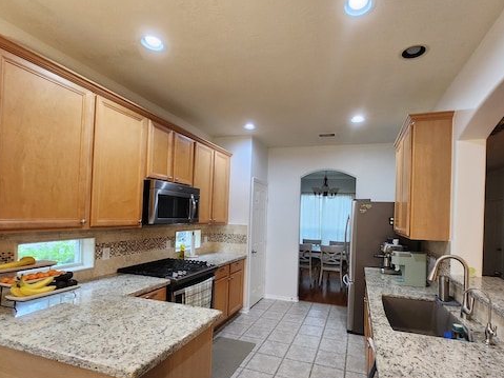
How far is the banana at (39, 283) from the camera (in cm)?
157.6
